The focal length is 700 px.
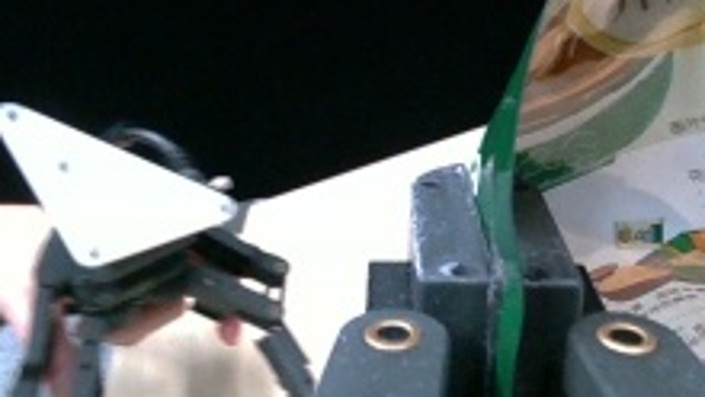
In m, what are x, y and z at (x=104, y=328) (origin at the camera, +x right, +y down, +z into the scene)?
(-0.106, 0.056, 0.311)

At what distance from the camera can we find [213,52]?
3.541 feet

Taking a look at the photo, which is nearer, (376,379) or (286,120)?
(376,379)

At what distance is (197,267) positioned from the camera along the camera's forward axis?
1.097 ft

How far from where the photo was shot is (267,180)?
1192 mm

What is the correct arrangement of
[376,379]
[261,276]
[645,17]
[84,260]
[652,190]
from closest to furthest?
[376,379], [645,17], [652,190], [84,260], [261,276]

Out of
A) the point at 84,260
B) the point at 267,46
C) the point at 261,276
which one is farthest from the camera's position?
the point at 267,46

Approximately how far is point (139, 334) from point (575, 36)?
30.6 centimetres

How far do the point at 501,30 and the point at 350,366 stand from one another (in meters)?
1.085

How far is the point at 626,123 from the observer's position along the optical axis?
112 mm

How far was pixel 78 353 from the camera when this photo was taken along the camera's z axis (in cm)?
30.3

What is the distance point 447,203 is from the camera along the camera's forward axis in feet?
0.331

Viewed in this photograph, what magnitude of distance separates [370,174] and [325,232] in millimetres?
73

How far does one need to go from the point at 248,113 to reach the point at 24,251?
802mm

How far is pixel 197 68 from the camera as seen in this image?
109.0cm

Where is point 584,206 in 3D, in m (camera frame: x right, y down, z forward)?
(0.043, 0.001, 0.127)

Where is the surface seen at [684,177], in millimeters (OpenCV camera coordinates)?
(63, -4, 127)

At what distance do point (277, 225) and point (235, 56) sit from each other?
1.979ft

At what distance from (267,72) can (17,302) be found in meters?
0.799

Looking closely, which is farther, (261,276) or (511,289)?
(261,276)

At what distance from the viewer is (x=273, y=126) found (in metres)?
1.144

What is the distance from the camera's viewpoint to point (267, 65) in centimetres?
109.2

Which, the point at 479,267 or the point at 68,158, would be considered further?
the point at 68,158
